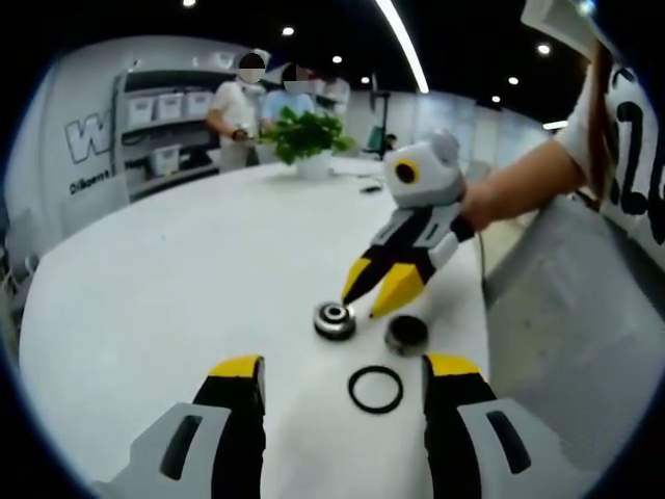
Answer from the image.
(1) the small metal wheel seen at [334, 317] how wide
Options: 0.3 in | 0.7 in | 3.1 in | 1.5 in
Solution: 1.5 in
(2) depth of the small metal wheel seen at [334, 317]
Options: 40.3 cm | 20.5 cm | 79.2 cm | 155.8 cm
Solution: 20.5 cm
